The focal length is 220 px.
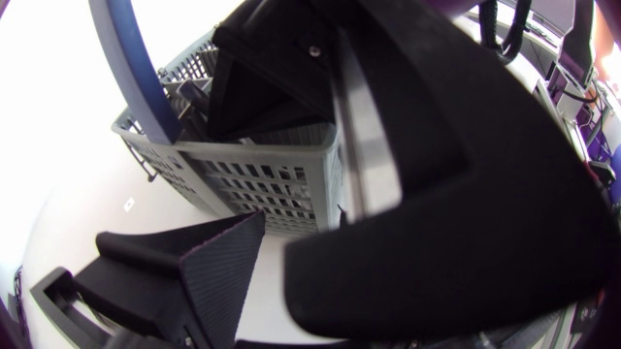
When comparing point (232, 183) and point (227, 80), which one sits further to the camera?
point (232, 183)

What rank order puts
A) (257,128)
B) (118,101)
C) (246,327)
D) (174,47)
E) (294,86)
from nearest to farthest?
(294,86), (257,128), (246,327), (118,101), (174,47)

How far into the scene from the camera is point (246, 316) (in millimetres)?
133

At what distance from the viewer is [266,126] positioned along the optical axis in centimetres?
10.5

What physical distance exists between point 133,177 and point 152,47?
44.0cm

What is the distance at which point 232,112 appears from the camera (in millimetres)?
102

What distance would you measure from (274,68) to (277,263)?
0.144 meters

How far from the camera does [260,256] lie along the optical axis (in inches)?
6.48

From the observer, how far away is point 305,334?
0.397 ft

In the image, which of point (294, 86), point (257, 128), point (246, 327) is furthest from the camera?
point (246, 327)

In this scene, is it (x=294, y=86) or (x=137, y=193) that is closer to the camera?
(x=294, y=86)

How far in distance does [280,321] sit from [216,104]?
0.499 feet

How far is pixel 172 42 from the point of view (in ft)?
1.641

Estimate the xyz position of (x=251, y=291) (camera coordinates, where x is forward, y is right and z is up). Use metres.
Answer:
(0.146, -0.039, -0.104)

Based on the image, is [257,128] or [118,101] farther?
[118,101]

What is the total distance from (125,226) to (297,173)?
24.2cm

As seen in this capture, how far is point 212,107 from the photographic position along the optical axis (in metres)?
0.099

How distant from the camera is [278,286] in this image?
148 millimetres

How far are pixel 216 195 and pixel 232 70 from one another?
0.297 ft

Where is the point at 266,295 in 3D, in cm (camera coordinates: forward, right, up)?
(14.4, -2.7, -10.5)

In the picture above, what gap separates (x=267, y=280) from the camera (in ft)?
0.496

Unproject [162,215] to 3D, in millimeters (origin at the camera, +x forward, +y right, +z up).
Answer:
(199, -151, -62)
